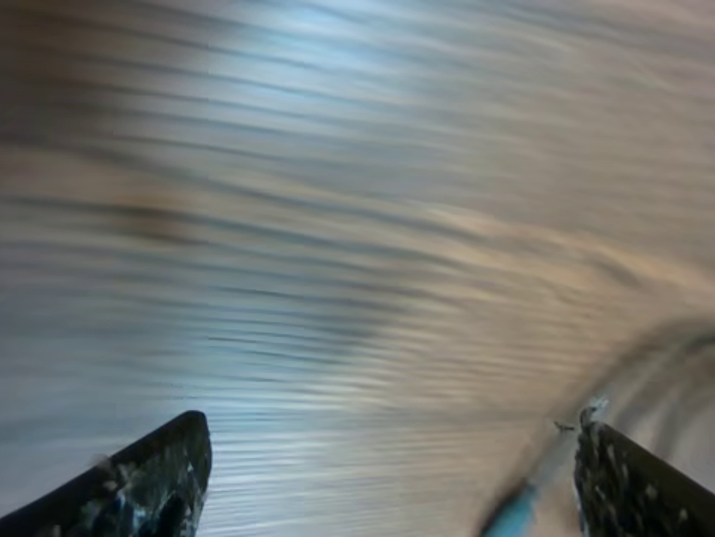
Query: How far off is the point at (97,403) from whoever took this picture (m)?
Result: about 0.135 m
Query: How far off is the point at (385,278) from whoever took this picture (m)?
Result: about 0.144 m
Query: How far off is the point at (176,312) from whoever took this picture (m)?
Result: about 0.130 m
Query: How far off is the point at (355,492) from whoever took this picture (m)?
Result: about 0.182 m
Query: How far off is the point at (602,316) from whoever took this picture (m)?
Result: about 0.181 m
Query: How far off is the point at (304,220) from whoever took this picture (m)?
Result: about 0.129 m
